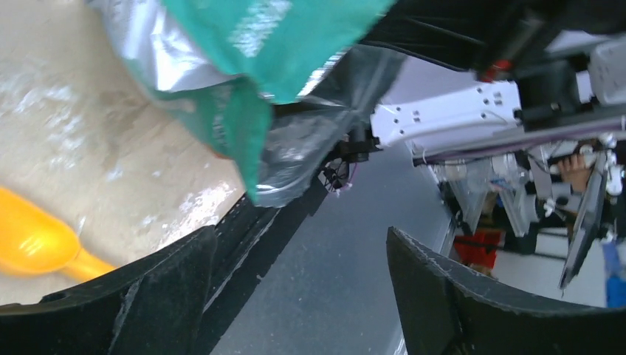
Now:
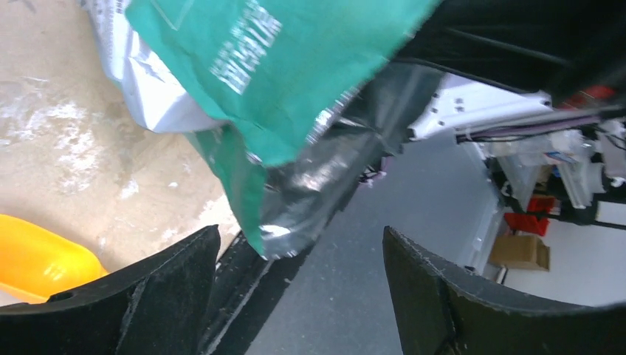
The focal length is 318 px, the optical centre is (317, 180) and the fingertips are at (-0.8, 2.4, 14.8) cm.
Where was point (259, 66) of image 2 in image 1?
[271, 35]
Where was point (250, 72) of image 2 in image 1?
[263, 40]
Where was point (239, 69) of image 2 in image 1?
[253, 37]
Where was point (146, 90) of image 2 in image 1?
[162, 63]
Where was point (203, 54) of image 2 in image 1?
[223, 26]
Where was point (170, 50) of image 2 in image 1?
[194, 24]
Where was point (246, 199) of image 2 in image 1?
[250, 142]
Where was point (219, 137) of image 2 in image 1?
[224, 101]
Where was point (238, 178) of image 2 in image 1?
[244, 126]
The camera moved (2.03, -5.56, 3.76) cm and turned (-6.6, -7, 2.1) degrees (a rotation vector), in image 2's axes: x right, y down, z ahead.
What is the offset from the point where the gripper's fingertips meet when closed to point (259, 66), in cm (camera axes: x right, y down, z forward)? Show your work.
Same point in image 1: (271, 35)
Lens distortion: small
With the camera's turn undone = (271, 35) rotated by (6.6, 7, -2.1) degrees = (302, -9)
Parallax in y = -9 - 66 = -75 px
Pixels from centre = -9 - 180 = -189 px
Depth = (focal length × move down - pixels from centre × move ahead) / parallax = (318 × (-5.56) - (-189) × 3.76) / (-75) = (-1768.08 - (-710.64)) / (-75) = -1057.44 / (-75) = 14.1 cm
Right of the camera = (x - centre x) × depth / focal length = (259 - 317) × 14.1 / 318 = -2.6 cm
Down from the camera = (y - centre y) × depth / focal length = (66 - 180) × 14.1 / 318 = -5.1 cm
From the fingertips = (right, down, depth) - fingertips = (-2.6, -5.1, 14.1) - (-0.8, 2.4, 14.8) = (-1.8, -7.5, -0.7) cm
Between the fingers? no
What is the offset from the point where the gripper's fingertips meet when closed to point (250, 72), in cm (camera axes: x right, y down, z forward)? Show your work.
Same point in image 1: (263, 40)
Lens distortion: small
With the camera's turn undone = (263, 40) rotated by (6.6, 7, -2.1) degrees = (294, -2)
Parallax in y = -2 - 72 = -74 px
Pixels from centre = -2 - 180 = -182 px
Depth = (focal length × move down - pixels from centre × move ahead) / parallax = (318 × (-5.56) - (-182) × 3.76) / (-74) = (-1768.08 - (-684.32)) / (-74) = -1083.76 / (-74) = 14.6 cm
Right of the camera = (x - centre x) × depth / focal length = (250 - 317) × 14.6 / 318 = -3.1 cm
Down from the camera = (y - centre y) × depth / focal length = (72 - 180) × 14.6 / 318 = -5.0 cm
From the fingertips = (right, down, depth) - fingertips = (-3.1, -5.0, 14.6) - (-0.8, 2.4, 14.8) = (-2.3, -7.4, -0.2) cm
Between the fingers? no
